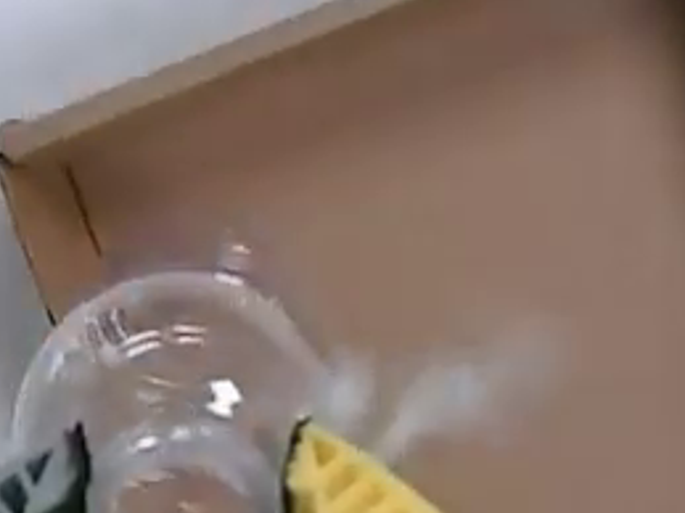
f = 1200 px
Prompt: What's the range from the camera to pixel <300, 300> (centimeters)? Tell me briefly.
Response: It's roughly 23.7 centimetres from the lens.

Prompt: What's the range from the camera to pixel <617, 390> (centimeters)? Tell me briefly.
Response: It's roughly 25.1 centimetres from the lens.

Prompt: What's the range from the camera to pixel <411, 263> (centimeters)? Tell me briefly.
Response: It's roughly 23.8 centimetres from the lens.

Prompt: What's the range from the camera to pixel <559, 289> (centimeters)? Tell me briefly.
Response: It's roughly 24.4 centimetres from the lens.

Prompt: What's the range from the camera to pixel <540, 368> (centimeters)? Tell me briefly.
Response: It's roughly 24.8 centimetres from the lens.

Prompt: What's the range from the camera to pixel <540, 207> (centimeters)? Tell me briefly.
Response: It's roughly 23.8 centimetres from the lens.

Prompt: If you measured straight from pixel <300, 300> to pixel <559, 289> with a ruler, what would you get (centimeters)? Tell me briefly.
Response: About 5.1 centimetres, straight-line.

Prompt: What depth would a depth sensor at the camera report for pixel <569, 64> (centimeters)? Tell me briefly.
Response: Around 23.2 centimetres.

